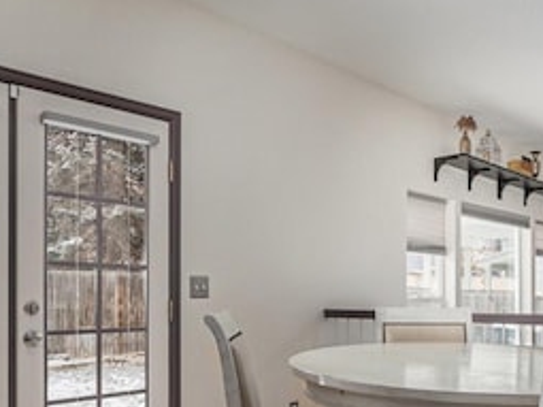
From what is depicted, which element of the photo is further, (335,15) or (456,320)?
(335,15)

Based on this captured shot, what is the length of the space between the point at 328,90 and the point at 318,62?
18cm

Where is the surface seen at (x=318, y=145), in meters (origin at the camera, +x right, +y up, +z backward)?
(0.32, 0.35, -4.19)

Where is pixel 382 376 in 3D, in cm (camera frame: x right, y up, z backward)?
(28, -44, -156)

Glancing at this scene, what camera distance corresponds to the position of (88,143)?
3096 millimetres

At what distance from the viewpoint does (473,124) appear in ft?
16.4

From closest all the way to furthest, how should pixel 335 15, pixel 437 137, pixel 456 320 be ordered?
1. pixel 456 320
2. pixel 335 15
3. pixel 437 137

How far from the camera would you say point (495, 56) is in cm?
403

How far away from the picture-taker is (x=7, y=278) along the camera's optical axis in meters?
2.76

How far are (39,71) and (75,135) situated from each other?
29 centimetres

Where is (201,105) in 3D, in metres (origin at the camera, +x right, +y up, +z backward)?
(-0.35, 0.50, -3.58)

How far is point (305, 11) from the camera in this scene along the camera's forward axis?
357 cm

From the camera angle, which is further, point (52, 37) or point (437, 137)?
point (437, 137)

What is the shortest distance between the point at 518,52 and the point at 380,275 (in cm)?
172

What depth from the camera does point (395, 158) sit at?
15.6 ft

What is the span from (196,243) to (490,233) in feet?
11.7

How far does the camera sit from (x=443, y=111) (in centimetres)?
522

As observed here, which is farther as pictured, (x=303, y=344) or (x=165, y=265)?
(x=303, y=344)

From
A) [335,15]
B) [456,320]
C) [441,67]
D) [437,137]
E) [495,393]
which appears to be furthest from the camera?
[437,137]

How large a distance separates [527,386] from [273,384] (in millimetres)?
2518

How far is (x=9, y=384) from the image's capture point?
2704 millimetres

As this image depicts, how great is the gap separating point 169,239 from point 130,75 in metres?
0.79

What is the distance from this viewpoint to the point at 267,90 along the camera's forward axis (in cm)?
392
